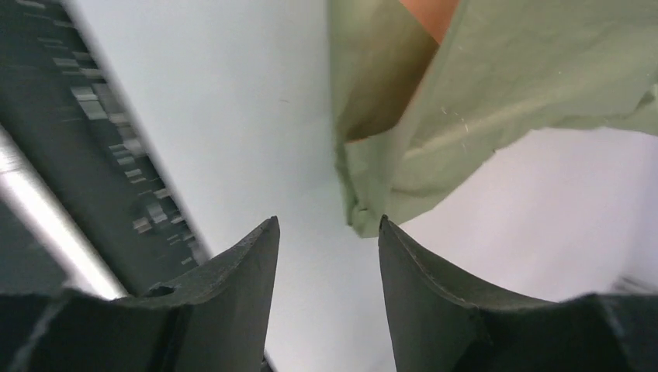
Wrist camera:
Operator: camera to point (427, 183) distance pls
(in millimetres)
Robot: 255
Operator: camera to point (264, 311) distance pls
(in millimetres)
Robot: 117
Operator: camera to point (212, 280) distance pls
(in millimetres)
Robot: 80
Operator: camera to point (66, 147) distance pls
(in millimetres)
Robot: 166
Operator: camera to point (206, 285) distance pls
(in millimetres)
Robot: 76
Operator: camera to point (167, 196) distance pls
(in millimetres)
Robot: 198
